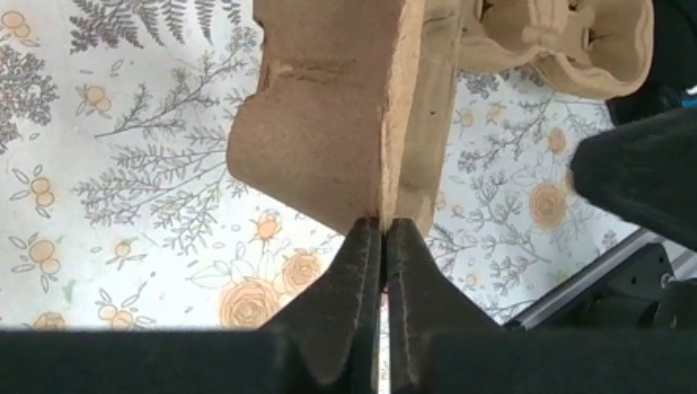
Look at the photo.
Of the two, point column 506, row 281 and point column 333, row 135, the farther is point column 506, row 281.
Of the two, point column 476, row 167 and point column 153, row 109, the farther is point column 476, row 167.
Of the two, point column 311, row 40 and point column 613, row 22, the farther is point column 613, row 22.
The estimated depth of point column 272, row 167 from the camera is 19.0 cm.
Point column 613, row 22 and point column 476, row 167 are 16.4 cm apart.
